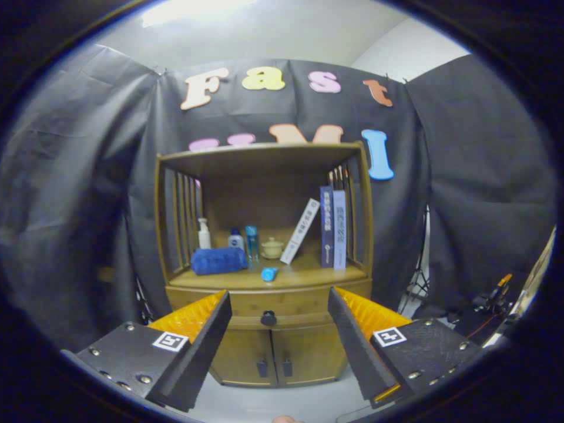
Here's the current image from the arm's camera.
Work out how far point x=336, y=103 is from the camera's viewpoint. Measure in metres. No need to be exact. 0.87
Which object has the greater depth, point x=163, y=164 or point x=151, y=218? point x=151, y=218
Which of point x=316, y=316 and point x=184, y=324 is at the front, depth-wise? point x=184, y=324
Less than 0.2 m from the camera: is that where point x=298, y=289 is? no
